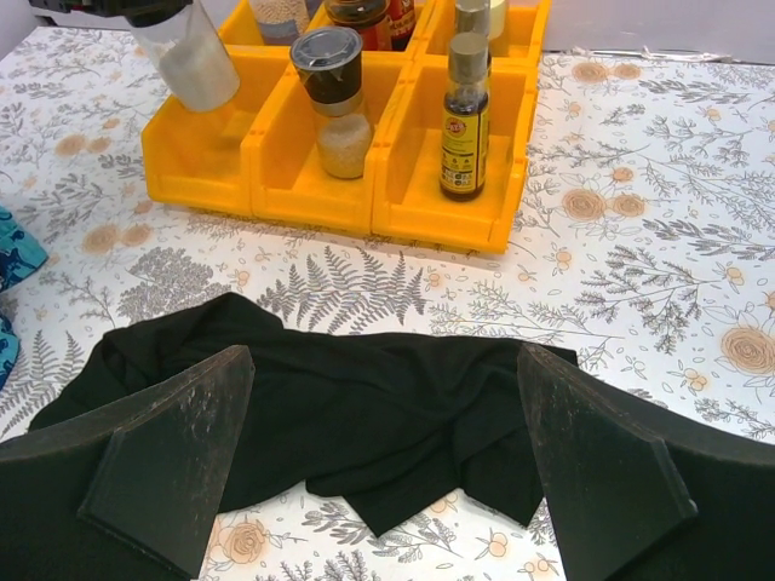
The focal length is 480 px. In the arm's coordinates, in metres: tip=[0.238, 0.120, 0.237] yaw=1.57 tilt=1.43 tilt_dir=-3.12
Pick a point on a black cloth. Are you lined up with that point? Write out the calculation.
Black cloth: pixel (391, 420)
Where the gripper would land if lowered straight down: (425, 485)
Error right in the picture ~ -0.022 m
Error up in the picture ~ 0.042 m
Picture right, in the arm's axes = (cos(yaw), sin(yaw)) = (cos(1.57), sin(1.57)) = (0.001, 1.000)
Picture up, in the arm's axes = (-sin(yaw), cos(yaw)) = (-1.000, 0.001)
Move = error right * picture right + error up * picture up = -0.022 * (0.001, 1.000) + 0.042 * (-1.000, 0.001) = (-0.042, -0.022) m
Goal = tip + move = (0.238, 0.120) + (-0.042, -0.022) = (0.196, 0.098) m
Length of the move = sqrt((-0.042)**2 + (-0.022)**2) = 0.047 m
Lined up (within 0.02 m)? 0.047 >= 0.02, so no
